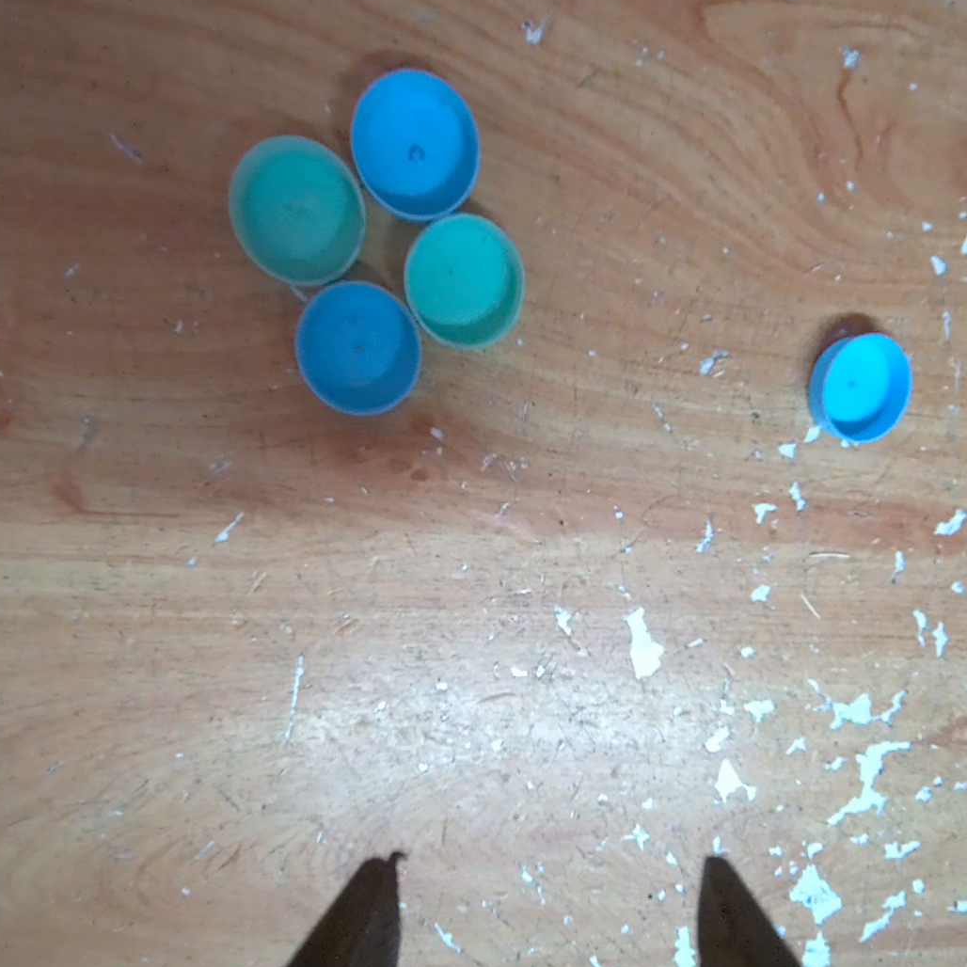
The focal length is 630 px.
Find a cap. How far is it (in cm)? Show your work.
Pixel: (859, 388)
Edges: (851, 337), (871, 442)
Size in the image = √((871 − 851)² + (442 − 337)²) = 107 px
Physical size ≈ 2.7 cm
Distance from the camera = focal length × physical size / size in the image = 630 × 2.7 / 107 = 15.9 cm
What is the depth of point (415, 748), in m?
0.170
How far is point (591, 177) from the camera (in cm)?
14.8
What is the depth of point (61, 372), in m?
0.134
